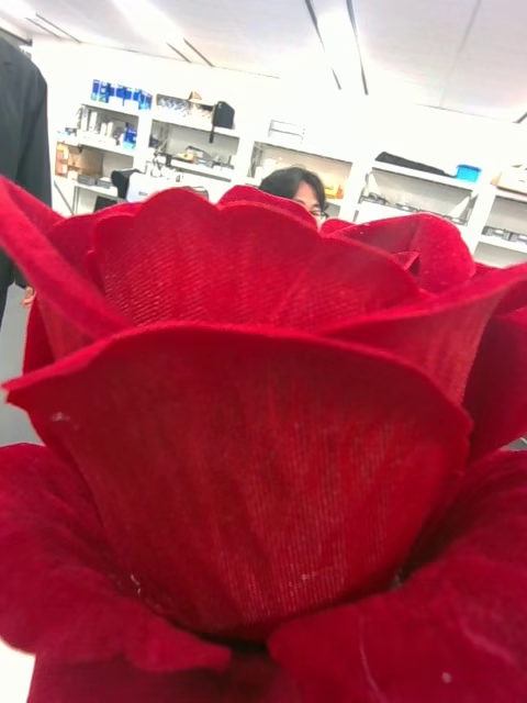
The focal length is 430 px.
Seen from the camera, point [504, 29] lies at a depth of 337 centimeters.
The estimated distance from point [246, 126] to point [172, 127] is 103 centimeters.
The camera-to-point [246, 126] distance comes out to 568 centimeters.
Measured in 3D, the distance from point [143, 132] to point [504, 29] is 438 centimeters.
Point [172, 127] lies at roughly 584 centimeters from the camera.
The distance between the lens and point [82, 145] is 612 centimeters.
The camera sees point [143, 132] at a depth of 590 centimeters.
